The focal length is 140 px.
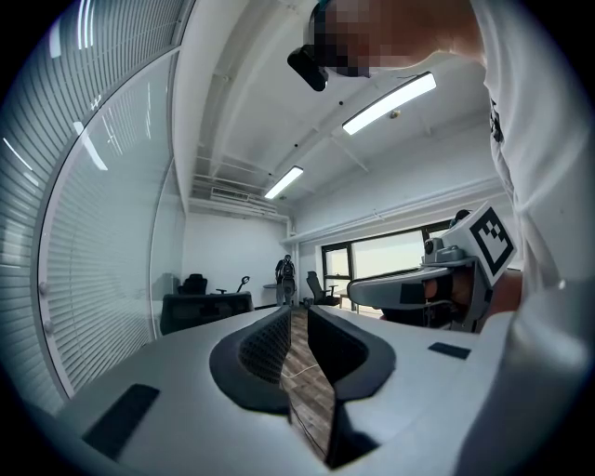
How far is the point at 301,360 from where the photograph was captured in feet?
4.45

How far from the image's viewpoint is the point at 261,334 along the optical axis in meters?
0.08
